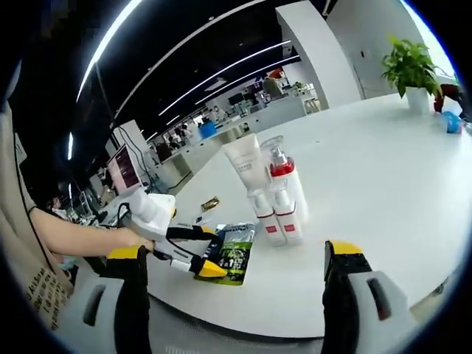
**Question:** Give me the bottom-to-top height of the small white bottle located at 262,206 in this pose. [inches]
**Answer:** Approx. 4.7 inches.

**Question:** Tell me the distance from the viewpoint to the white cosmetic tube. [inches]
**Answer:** Approx. 9.6 inches.

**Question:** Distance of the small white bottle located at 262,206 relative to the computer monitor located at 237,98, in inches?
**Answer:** Approx. 214.1 inches.

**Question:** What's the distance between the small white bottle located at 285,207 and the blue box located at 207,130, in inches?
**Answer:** Approx. 116.3 inches.

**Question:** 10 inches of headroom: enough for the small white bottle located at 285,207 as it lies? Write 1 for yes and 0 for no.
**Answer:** 1

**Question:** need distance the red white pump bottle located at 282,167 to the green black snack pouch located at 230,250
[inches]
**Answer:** Approx. 7.6 inches.

